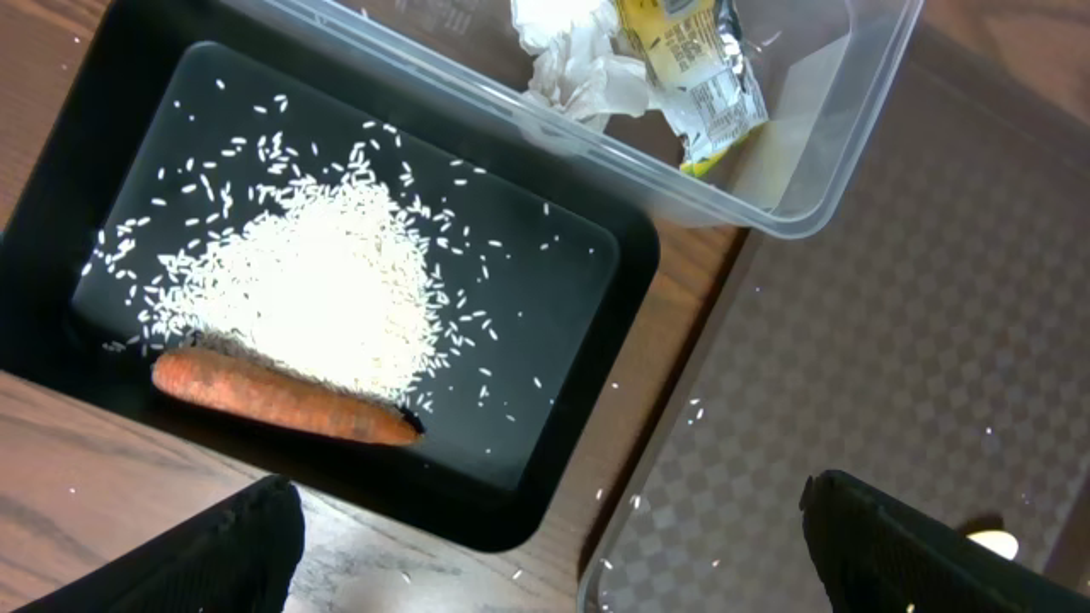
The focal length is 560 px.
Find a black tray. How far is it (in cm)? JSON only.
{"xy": [467, 486], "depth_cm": 30.4}
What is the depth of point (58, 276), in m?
0.267
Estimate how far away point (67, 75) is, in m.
0.272
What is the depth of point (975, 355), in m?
0.342
